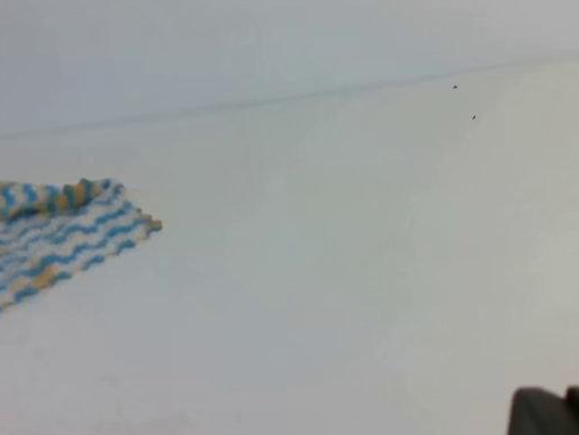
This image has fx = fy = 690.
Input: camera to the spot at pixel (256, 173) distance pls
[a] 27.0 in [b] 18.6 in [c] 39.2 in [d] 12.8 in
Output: b
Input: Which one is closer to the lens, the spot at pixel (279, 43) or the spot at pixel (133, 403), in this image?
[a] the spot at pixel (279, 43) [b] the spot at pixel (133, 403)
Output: b
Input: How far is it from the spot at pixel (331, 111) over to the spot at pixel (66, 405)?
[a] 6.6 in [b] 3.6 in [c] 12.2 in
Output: c
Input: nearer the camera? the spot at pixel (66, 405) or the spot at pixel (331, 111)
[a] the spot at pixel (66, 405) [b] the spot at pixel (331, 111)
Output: a
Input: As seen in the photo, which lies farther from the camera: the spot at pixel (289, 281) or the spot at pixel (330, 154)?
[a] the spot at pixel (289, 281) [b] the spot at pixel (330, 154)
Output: b
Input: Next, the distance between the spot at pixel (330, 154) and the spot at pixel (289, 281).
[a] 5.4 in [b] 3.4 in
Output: a
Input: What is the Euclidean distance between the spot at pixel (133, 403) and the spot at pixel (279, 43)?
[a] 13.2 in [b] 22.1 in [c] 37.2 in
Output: a
